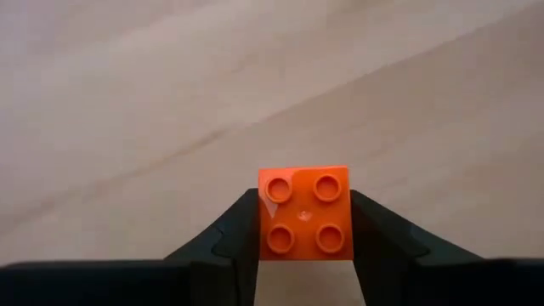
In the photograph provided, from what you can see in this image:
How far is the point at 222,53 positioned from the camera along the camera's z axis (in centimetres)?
16.5

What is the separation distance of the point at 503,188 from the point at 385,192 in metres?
0.07

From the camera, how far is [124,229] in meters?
0.13

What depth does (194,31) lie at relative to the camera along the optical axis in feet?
0.55

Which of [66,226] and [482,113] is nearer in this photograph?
[66,226]

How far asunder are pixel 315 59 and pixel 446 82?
86 mm

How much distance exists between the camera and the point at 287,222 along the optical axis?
0.09 meters

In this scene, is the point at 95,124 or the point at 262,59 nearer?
the point at 95,124

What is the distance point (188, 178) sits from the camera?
143 millimetres

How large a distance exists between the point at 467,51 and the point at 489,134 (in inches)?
2.35

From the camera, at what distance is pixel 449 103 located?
170mm

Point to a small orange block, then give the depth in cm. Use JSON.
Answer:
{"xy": [305, 211], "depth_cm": 9.2}

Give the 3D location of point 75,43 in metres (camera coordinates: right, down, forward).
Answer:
(-0.115, -0.065, 0.157)

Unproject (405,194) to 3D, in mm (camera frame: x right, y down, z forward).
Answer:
(72, 21, 151)

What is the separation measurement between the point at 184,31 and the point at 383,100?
128 millimetres

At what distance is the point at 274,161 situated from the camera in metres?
0.15

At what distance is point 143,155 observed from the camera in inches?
5.66
